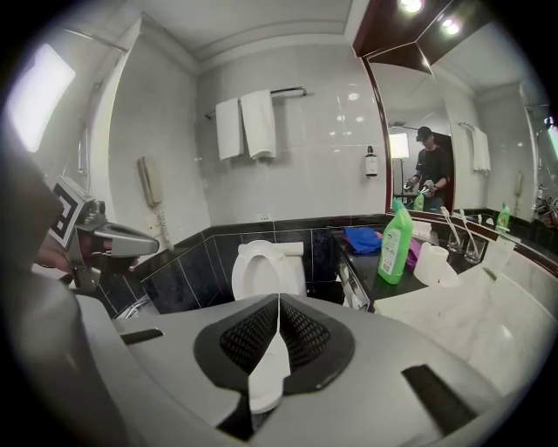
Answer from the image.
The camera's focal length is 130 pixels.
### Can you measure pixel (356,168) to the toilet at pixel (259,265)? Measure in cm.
Around 75.5 centimetres.

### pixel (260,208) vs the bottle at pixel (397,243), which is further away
It would be pixel (260,208).

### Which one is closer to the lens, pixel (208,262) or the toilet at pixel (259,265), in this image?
The toilet at pixel (259,265) is in front.

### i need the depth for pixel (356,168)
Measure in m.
Somewhere near 0.642 metres.

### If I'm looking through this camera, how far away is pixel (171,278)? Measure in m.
That's 0.521 metres.

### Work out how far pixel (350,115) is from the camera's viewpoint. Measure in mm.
Close to 557 millimetres.

